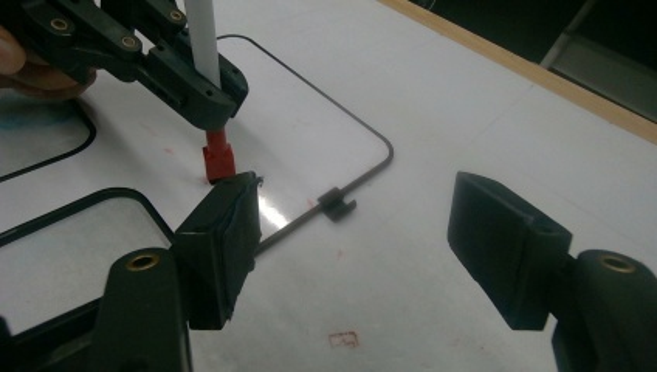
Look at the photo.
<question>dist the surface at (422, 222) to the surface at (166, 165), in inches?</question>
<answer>A string stretched from the surface at (422, 222) to the surface at (166, 165) would measure 6.4 in.</answer>
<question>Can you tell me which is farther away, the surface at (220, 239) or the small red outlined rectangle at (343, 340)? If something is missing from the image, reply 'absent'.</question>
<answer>Between the small red outlined rectangle at (343, 340) and the surface at (220, 239), the one that lies farther from the camera is the small red outlined rectangle at (343, 340).</answer>
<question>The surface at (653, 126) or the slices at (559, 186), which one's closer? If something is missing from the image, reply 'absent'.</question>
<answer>absent</answer>
